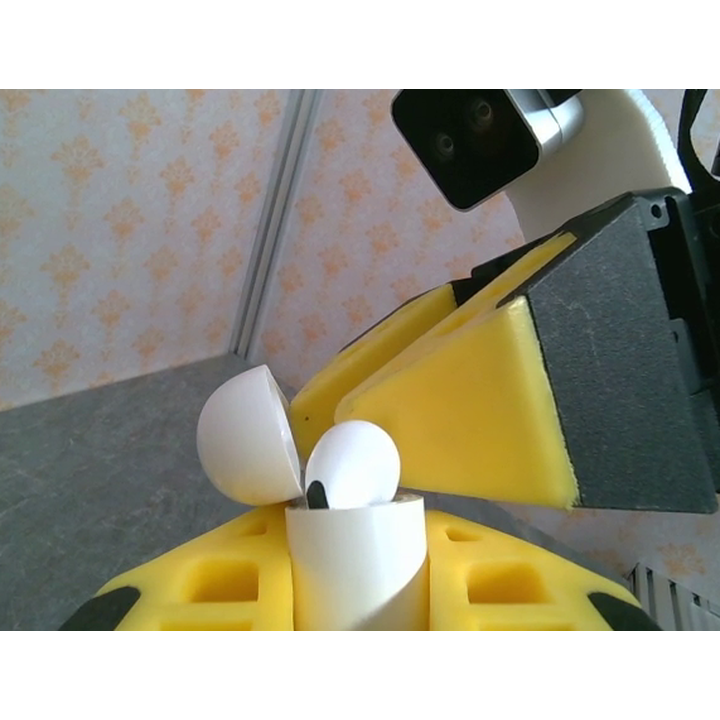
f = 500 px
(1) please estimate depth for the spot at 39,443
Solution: 53.2 centimeters
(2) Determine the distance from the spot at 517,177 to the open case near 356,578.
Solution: 12.3 centimeters
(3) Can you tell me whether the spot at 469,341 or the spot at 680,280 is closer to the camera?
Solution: The spot at 469,341
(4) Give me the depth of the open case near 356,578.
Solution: 6.7 centimeters
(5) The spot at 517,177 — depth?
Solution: 14.5 centimeters
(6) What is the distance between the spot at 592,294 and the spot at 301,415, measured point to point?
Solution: 7.1 centimeters
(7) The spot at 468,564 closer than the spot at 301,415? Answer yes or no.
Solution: Yes
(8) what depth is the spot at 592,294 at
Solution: 8.5 centimeters
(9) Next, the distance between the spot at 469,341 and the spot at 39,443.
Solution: 58.8 centimeters
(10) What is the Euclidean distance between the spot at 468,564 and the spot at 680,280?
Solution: 8.0 centimeters
